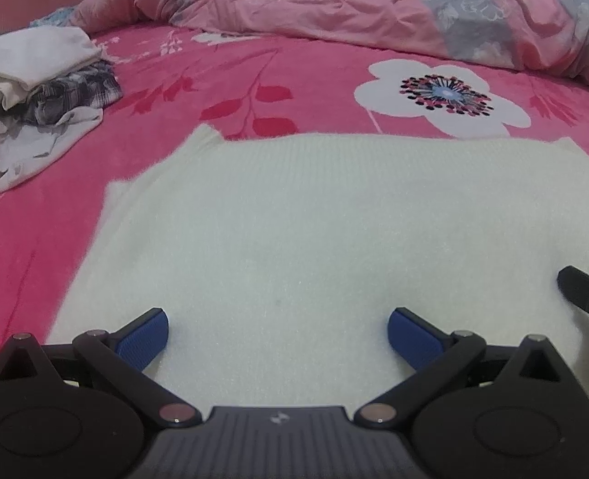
Q: I want the one farther from the camera, the spot at pixel (141,258) or the spot at pixel (369,205).
1: the spot at pixel (141,258) 2: the spot at pixel (369,205)
A: 2
Q: What's the length of the vector from the spot at pixel (229,7) to the white sweater at (321,232)?
1: 0.64 m 2: 0.32 m 3: 0.16 m 4: 0.08 m
A: 1
Q: the depth at the white sweater at (321,232)?
1: 0.18 m 2: 0.08 m
A: 1
Q: how far between the spot at pixel (369,205) and the spot at pixel (375,120)
1: 0.40 m 2: 0.19 m 3: 0.84 m 4: 0.09 m
A: 2
Q: please estimate depth for the spot at pixel (229,7)
1: 1.15 m 2: 0.59 m
A: 2
